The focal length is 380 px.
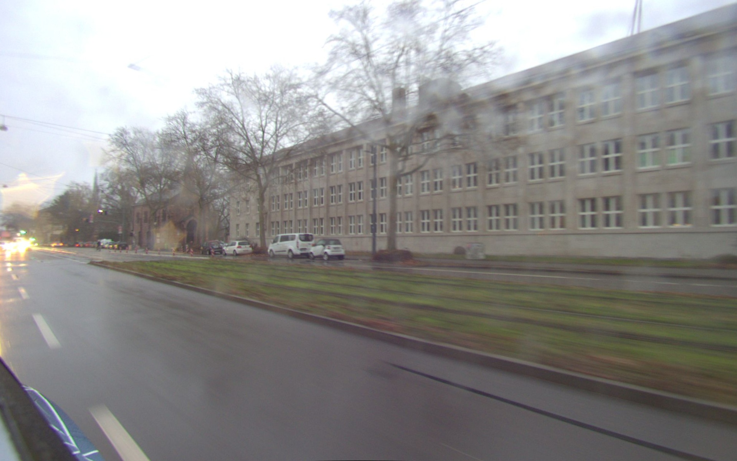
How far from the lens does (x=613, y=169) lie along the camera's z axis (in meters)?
24.1

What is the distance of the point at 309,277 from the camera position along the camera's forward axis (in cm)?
1309

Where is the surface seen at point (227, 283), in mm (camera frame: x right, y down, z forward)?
(-3882, 1511, 10947)

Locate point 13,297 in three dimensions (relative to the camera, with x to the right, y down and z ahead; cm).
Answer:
(-891, 169, 977)

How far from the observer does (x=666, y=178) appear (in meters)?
22.0

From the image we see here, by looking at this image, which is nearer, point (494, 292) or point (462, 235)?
point (494, 292)

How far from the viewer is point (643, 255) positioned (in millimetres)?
22483

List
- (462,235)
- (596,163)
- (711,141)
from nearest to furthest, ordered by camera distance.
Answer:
(711,141) → (596,163) → (462,235)

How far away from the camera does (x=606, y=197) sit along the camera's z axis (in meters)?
24.3

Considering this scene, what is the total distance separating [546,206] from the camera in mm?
32064

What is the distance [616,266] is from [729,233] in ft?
21.8

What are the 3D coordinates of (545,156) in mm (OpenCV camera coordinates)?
(12830, -4924, 26922)

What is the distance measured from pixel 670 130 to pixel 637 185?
336 centimetres

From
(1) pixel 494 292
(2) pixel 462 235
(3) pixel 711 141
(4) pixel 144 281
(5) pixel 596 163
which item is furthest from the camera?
(2) pixel 462 235

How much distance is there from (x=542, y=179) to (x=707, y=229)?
9.46 meters

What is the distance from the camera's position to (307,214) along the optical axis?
47.7 meters

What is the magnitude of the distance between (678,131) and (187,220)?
78992mm

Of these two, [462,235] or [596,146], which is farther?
[462,235]

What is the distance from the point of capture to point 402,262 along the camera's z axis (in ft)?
75.9

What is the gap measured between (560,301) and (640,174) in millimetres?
20255

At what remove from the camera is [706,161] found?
20622mm

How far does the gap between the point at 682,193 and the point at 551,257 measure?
7.91 metres

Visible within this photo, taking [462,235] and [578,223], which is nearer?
[578,223]
